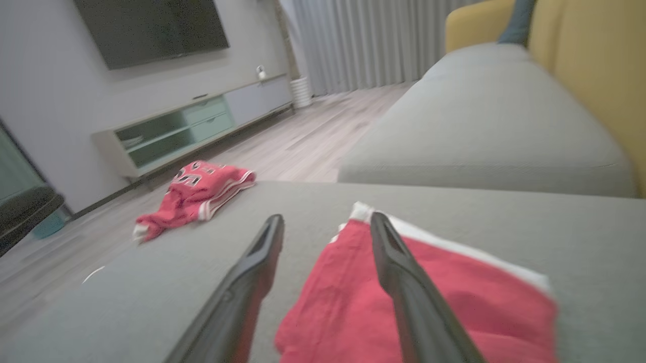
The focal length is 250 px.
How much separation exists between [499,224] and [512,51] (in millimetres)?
1718

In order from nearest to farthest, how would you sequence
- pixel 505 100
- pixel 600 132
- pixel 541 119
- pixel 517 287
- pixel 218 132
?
pixel 517 287 < pixel 600 132 < pixel 541 119 < pixel 505 100 < pixel 218 132

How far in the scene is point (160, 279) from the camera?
0.33 metres

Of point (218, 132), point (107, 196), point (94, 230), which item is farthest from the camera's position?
point (218, 132)

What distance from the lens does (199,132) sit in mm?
2157

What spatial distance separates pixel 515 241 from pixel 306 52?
4.33m

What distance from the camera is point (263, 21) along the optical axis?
308.1 centimetres

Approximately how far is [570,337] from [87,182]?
2.54 meters

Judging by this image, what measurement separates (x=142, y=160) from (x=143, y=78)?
74.6 centimetres

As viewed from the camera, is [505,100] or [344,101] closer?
[505,100]

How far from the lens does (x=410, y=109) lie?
77.5 cm

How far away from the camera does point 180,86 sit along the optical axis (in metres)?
2.32

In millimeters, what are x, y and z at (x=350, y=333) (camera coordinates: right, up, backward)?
(16, -77, -145)

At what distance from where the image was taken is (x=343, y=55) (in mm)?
3585

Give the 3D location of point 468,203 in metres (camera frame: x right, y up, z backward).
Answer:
(0.180, -0.002, -0.307)

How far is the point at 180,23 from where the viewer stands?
7.155ft

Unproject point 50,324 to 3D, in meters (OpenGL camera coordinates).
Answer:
(-0.377, -0.170, -0.321)

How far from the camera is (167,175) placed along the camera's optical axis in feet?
7.08

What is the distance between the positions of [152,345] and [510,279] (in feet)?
1.03

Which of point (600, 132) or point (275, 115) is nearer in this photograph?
point (600, 132)

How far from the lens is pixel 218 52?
2.61 metres

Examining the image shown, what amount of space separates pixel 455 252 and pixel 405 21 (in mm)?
3755

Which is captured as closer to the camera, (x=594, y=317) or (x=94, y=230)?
(x=594, y=317)
